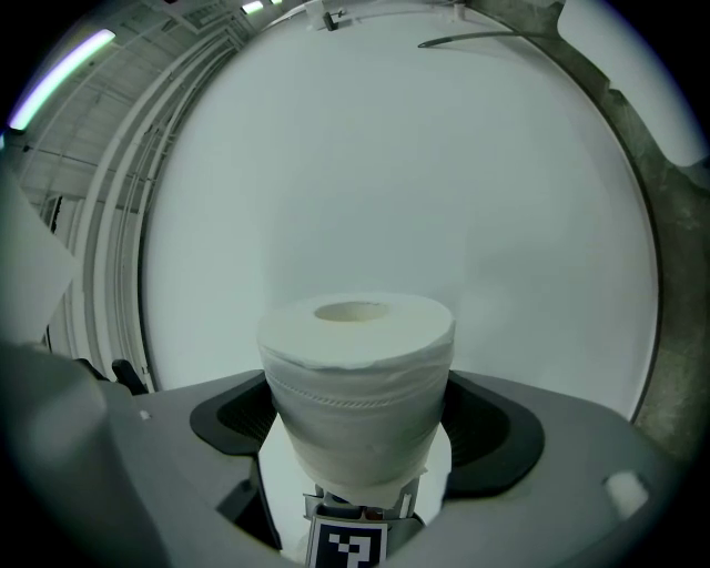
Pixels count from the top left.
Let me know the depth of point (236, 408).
54 millimeters
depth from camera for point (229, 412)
49 millimeters
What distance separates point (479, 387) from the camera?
62 millimeters
